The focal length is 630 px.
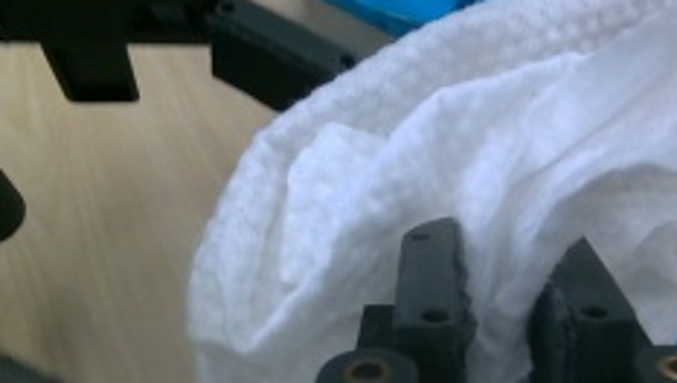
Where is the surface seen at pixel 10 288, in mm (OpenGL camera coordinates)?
(-125, -38, -262)

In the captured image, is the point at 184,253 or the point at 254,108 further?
the point at 254,108

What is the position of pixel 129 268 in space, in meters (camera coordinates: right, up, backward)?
(-0.076, -0.029, -0.245)

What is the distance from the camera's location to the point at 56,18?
145 millimetres

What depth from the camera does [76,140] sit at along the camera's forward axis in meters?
0.302

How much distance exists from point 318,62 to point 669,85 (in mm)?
72

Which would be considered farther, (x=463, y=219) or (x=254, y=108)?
(x=254, y=108)

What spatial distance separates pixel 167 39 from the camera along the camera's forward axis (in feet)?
0.495

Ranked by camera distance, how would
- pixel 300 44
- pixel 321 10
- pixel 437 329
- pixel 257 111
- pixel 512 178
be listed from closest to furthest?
pixel 437 329 → pixel 512 178 → pixel 300 44 → pixel 257 111 → pixel 321 10

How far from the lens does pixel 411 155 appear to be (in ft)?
0.310

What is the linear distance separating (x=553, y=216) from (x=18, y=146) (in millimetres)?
291

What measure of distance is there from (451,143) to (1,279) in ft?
0.758

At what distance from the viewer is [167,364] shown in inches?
8.39

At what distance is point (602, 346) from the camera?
6.2 cm

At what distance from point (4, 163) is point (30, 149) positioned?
1.3 cm

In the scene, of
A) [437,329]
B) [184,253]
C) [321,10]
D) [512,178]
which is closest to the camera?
[437,329]

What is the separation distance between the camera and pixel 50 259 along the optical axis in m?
0.264

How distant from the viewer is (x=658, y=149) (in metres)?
0.085

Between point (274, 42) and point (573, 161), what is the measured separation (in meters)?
0.077

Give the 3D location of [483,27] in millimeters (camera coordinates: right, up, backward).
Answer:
(23, 26, -100)

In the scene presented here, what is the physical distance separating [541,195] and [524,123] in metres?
0.012

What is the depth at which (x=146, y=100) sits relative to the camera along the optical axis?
0.299m

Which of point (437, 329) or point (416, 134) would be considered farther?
point (416, 134)
